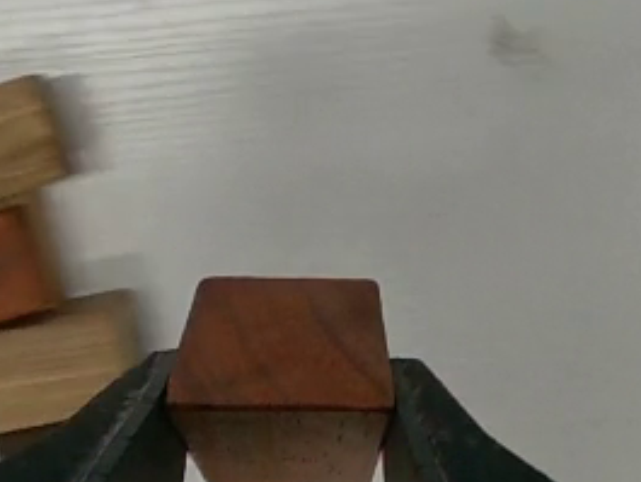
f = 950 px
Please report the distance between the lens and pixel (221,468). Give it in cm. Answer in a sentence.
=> Pixel (221,468) has a depth from the camera of 14.3 cm.
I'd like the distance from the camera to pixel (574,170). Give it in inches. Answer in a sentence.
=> Pixel (574,170) sits 11.6 in from the camera.
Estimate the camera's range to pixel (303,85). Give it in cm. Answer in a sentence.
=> From where the picture was taken, pixel (303,85) is about 28.8 cm away.
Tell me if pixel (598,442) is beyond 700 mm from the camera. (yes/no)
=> no
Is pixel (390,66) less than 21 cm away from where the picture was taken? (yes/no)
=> no
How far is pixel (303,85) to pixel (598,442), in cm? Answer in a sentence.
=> The segment joining pixel (303,85) and pixel (598,442) has a length of 15.1 cm.
